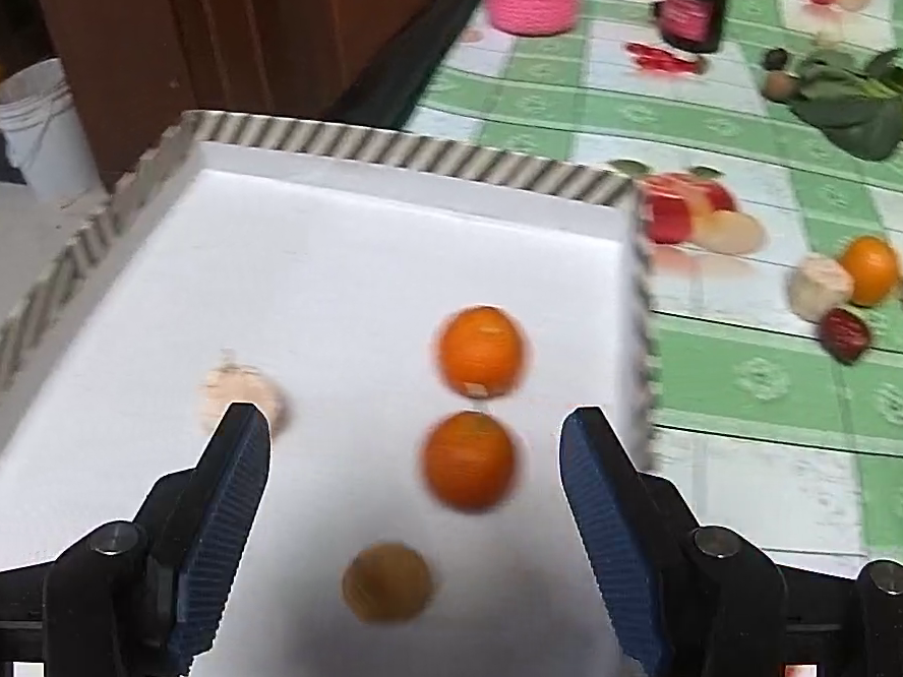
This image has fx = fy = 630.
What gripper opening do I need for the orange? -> About 3.0 centimeters.
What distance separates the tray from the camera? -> About 28.9 centimeters.
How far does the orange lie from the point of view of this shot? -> About 17.9 centimeters.
